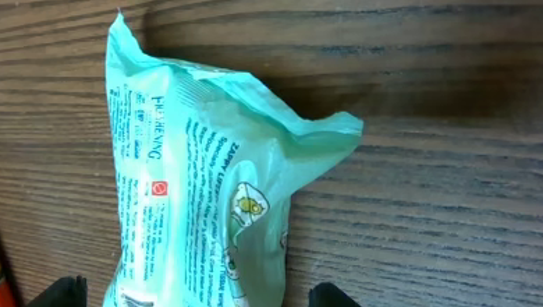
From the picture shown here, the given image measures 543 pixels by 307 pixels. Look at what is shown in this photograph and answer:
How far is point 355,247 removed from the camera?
15.1 centimetres

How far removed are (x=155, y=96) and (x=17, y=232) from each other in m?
0.141

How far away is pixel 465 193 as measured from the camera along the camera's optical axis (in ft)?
0.442

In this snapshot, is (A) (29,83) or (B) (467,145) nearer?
(B) (467,145)

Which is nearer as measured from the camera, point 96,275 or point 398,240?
point 398,240

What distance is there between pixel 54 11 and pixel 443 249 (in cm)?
15.7

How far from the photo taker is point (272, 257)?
147 millimetres

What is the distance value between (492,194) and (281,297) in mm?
71

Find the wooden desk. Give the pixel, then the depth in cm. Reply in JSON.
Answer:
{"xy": [481, 56], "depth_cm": 12.2}

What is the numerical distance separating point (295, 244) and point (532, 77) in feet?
0.273

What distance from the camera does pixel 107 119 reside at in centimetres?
16.9

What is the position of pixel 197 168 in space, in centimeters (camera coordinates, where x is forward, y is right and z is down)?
(12.1, -2.0, 0.4)

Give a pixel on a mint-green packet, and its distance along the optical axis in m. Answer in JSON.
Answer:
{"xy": [202, 196], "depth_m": 0.123}

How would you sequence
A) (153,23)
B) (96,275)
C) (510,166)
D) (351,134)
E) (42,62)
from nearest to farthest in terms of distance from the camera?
(351,134) → (510,166) → (153,23) → (42,62) → (96,275)

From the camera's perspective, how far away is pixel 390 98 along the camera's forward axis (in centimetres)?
13.3

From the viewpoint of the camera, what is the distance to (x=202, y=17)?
0.142 metres

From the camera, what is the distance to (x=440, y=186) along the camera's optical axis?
0.447ft

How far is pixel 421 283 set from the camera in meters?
0.148

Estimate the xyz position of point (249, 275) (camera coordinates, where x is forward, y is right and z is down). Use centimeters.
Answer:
(13.4, -0.7, 3.6)
